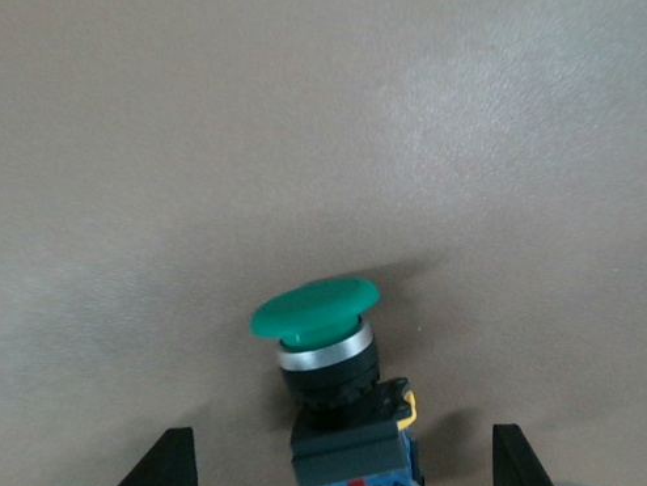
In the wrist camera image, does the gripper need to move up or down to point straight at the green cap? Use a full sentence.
From the wrist cam's viewpoint, getting the tool on the green cap means going up.
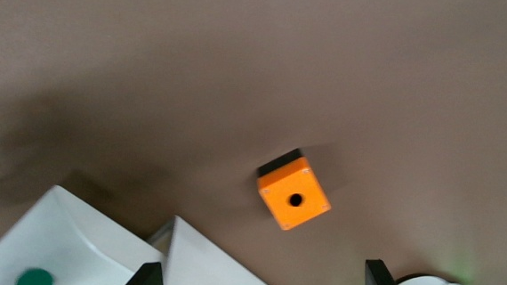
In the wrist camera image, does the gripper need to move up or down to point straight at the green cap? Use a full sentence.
From the wrist cam's viewpoint, getting the tool on the green cap means going down.
